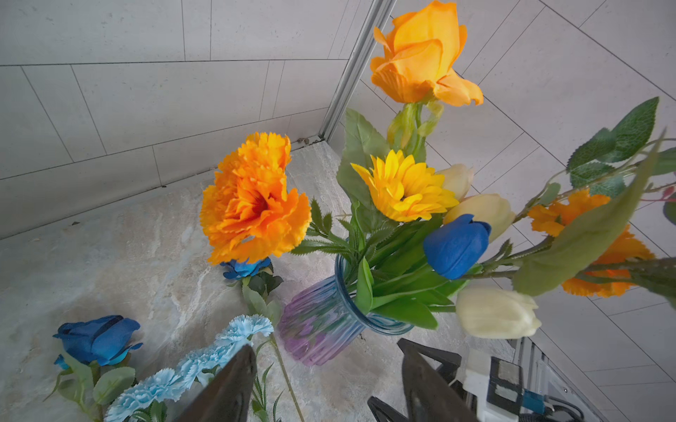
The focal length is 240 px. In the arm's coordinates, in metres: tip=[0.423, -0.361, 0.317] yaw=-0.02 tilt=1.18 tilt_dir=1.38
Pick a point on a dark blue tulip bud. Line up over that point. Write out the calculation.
Dark blue tulip bud: at (457, 247)
Spot straight below the gripper: (244, 398)
Gap right in the picture ~ 0.090 m
Gap up in the picture ~ 0.064 m
Picture right, in the arm's axes = (cos(yaw), sin(yaw)) = (cos(-0.02), sin(-0.02)) = (1.000, -0.020)
Picture up, in the arm's axes = (-sin(yaw), cos(yaw)) = (0.020, 1.000)
Move = gap right * picture right + gap up * picture up = 0.090 * (1.000, -0.020) + 0.064 * (0.020, 1.000) = (0.091, 0.062) m
Target = tip + move = (0.423, -0.361) + (0.091, 0.062) = (0.514, -0.299) m
Length of the move = sqrt(0.091**2 + 0.062**2) = 0.110 m
Lined up already (within 0.02 m)? 0.110 >= 0.02, so no
